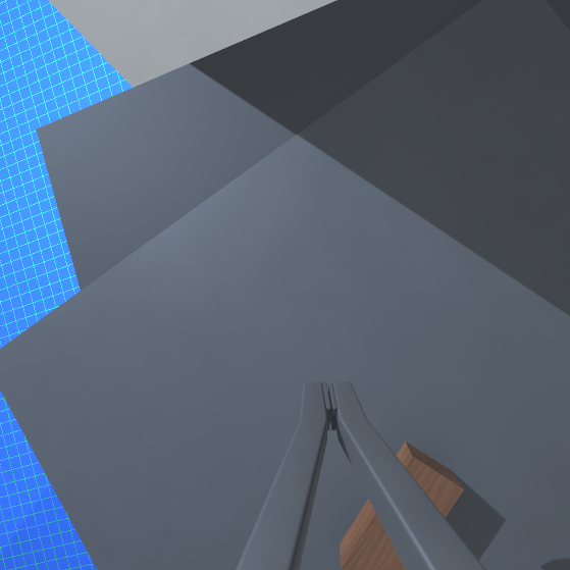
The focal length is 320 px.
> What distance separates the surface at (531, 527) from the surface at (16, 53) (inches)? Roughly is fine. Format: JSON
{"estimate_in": 77}
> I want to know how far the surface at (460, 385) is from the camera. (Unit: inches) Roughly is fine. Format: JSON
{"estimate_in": 8}
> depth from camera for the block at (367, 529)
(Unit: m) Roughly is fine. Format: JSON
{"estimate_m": 0.19}
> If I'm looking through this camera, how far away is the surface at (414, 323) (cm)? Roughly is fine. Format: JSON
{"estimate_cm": 20}
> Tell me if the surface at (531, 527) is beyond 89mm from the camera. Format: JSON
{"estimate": true}
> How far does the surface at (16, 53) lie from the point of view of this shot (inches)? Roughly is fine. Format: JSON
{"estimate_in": 51}
